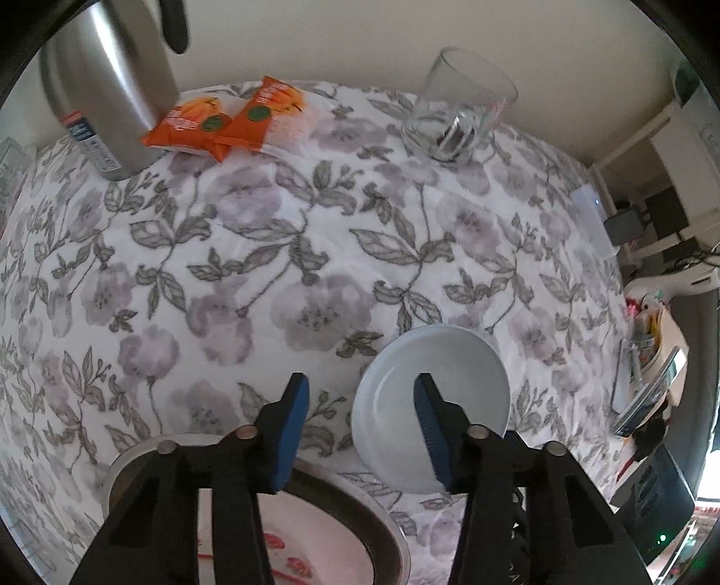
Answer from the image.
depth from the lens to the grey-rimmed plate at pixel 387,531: 5.2 inches
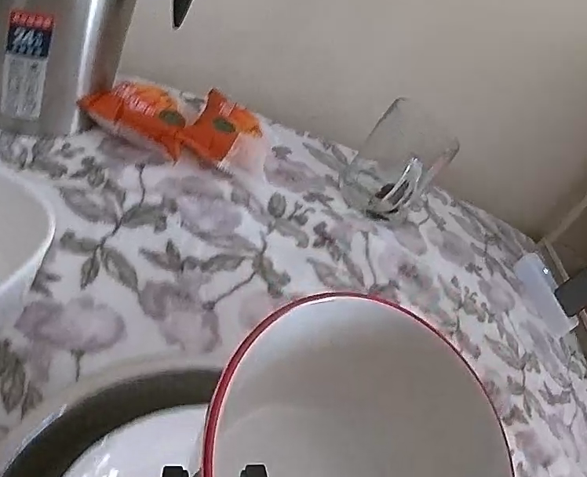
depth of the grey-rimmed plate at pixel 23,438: 6.1 inches
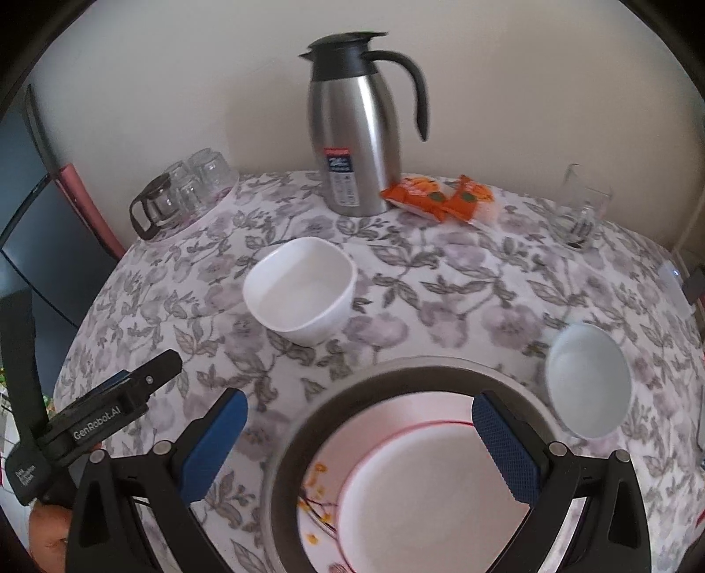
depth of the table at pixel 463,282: 11.9 inches
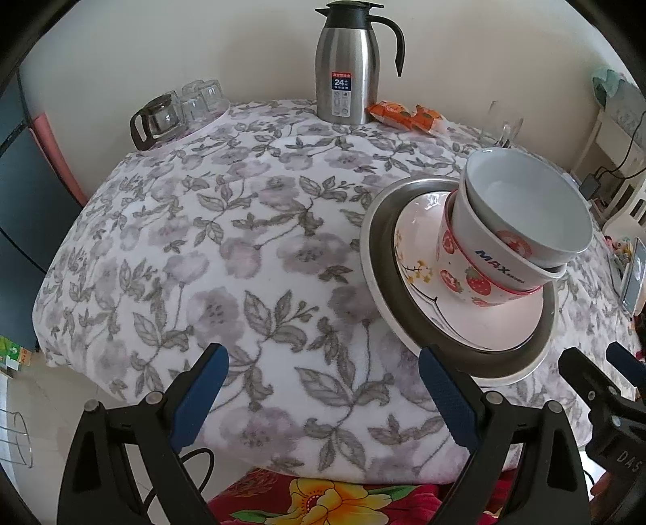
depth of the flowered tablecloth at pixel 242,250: 10.9 inches
